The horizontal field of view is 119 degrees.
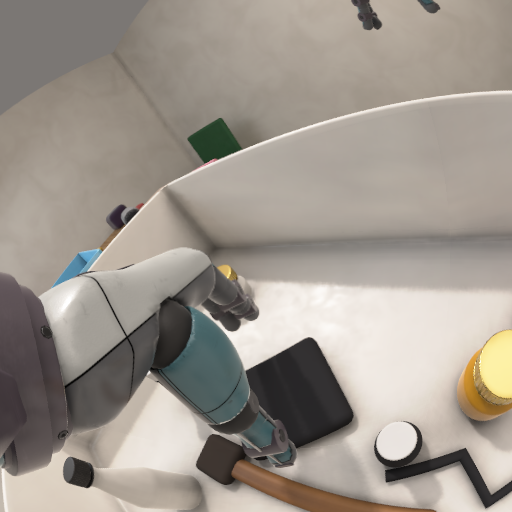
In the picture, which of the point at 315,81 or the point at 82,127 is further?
the point at 82,127

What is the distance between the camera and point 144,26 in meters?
1.791

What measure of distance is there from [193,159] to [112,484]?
367.5 cm

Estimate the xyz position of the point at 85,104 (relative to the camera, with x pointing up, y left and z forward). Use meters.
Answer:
(1.827, 2.056, 2.086)

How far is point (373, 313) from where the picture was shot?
0.252m

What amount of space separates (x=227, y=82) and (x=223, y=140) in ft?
2.209

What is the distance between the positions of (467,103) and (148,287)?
0.277m

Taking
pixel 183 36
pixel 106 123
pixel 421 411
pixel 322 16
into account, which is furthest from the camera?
pixel 106 123

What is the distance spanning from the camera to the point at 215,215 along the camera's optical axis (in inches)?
17.78

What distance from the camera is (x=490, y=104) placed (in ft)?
0.385

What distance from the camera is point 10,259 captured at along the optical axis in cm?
160.6

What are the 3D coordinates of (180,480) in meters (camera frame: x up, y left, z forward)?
(-0.236, 0.079, 0.175)

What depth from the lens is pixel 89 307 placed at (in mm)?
63

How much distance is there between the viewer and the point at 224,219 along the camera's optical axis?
448 mm

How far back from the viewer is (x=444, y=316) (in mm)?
198

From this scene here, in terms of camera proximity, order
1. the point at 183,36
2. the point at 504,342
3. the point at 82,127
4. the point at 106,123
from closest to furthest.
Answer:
the point at 504,342 < the point at 183,36 < the point at 82,127 < the point at 106,123

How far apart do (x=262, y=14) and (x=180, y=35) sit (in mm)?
986

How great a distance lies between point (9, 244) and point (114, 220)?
1250 mm

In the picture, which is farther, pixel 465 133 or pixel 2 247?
pixel 2 247

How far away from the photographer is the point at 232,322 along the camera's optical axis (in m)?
0.247

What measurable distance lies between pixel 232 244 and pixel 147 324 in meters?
0.428

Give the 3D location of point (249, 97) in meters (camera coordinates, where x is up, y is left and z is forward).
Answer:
(1.659, 0.068, 2.225)

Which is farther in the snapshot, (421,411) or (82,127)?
(82,127)
